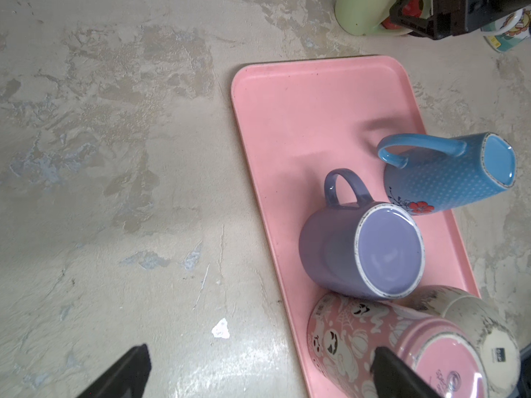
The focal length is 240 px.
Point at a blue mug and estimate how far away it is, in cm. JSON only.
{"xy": [448, 173], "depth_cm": 25.3}
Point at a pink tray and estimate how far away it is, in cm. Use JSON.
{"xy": [317, 111], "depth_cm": 31.1}
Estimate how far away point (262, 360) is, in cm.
24.5
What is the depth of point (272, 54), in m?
0.308
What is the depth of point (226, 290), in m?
0.246
